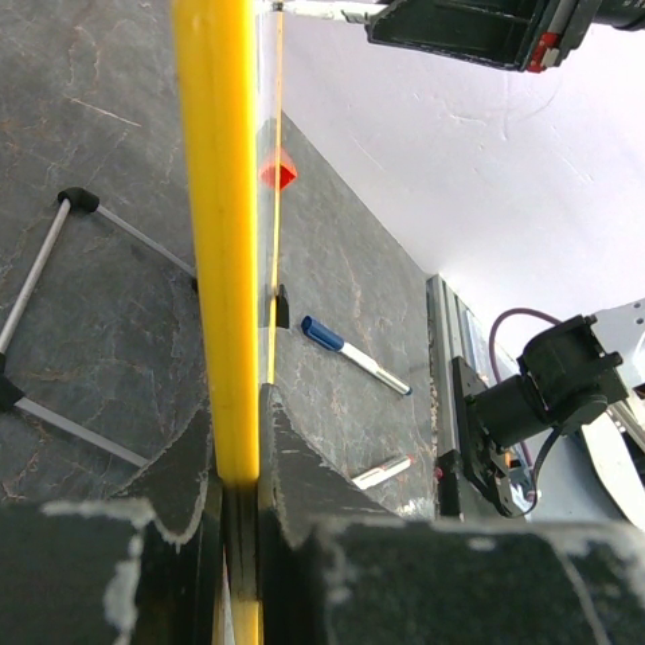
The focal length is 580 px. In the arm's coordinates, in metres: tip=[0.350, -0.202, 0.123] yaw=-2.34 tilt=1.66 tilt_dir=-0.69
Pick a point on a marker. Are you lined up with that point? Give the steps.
Marker: at (319, 332)
Where the gripper would land if lowered vertically: (36, 554)
Offset right in the image ≈ 0.178 m
Offset up in the image ≈ 0.235 m
Image right, in the arm's axes = (cos(yaw), sin(yaw)) = (cos(-2.34), sin(-2.34)) = (-0.696, -0.718)
Image up, in the arm's axes = (-sin(yaw), cos(yaw)) = (0.718, -0.696)
Move = offset right × image right + offset up × image up = 0.178 × (-0.696, -0.718) + 0.235 × (0.718, -0.696) = (0.045, -0.291) m
Goal = tip + move = (0.350, -0.202) + (0.045, -0.291) = (0.395, -0.493) m
Length of the move = √(0.045² + (-0.291)²) = 0.294 m
Lined up (within 0.02 m)? 0.294 ≥ 0.02, so no
